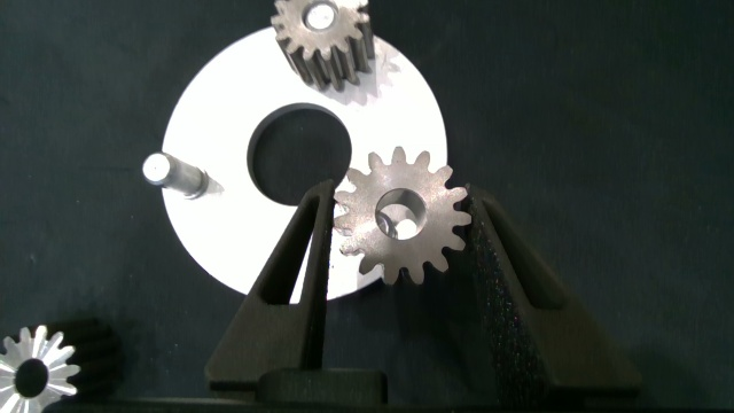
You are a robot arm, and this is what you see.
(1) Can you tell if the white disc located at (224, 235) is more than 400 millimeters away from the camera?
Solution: No
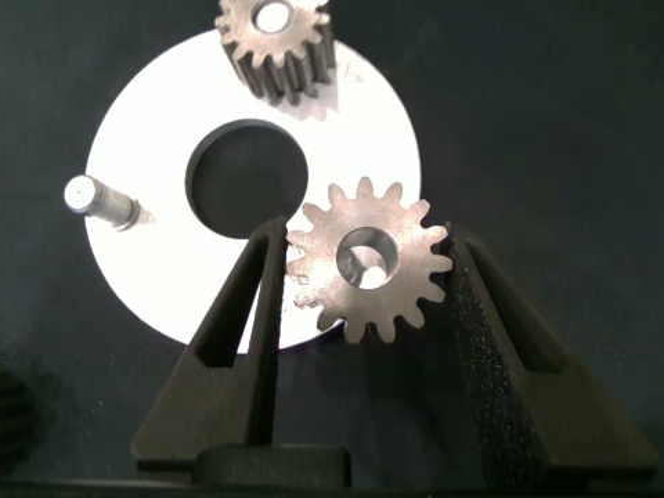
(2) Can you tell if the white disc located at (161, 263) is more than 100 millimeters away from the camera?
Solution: Yes
